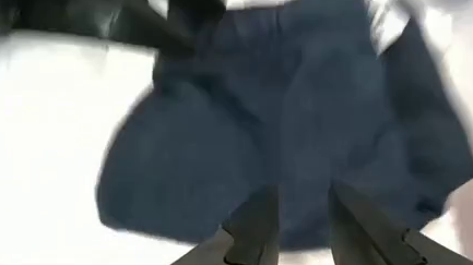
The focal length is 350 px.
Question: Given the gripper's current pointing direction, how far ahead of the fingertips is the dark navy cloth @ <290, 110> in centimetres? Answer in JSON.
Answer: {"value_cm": 11.3}

